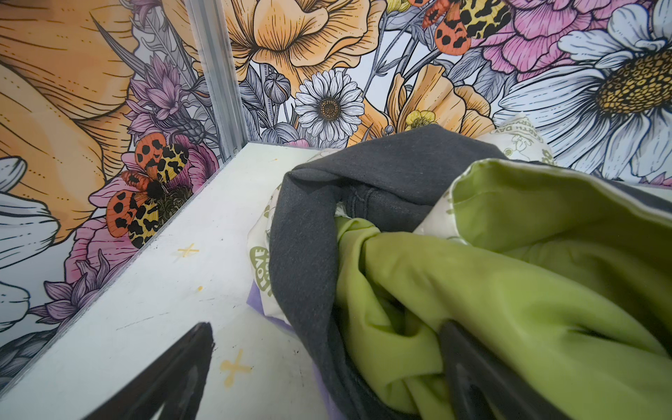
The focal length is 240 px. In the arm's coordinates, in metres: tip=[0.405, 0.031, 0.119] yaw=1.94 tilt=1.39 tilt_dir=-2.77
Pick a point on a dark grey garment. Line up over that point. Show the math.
Dark grey garment: at (390, 175)
Going straight down, the gripper lands at: (325, 357)
Gap right in the picture ≈ 0.048 m
Gap up in the picture ≈ 0.105 m
Picture right, in the arm's axes = (cos(yaw), sin(yaw)) = (cos(1.94), sin(1.94)) = (-0.361, 0.933)
Picture up, in the arm's axes = (-sin(yaw), cos(yaw)) = (-0.933, -0.361)
Move = gap right · picture right + gap up · picture up = 0.048 · (-0.361, 0.933) + 0.105 · (-0.933, -0.361) = (-0.115, 0.007) m
Goal = tip + move = (0.405, 0.031) + (-0.115, 0.007) = (0.290, 0.038) m
Length of the move = √((-0.115)² + 0.007²) = 0.115 m
Lined up before moving (within 0.02 m)? 0.115 ≥ 0.02, so no
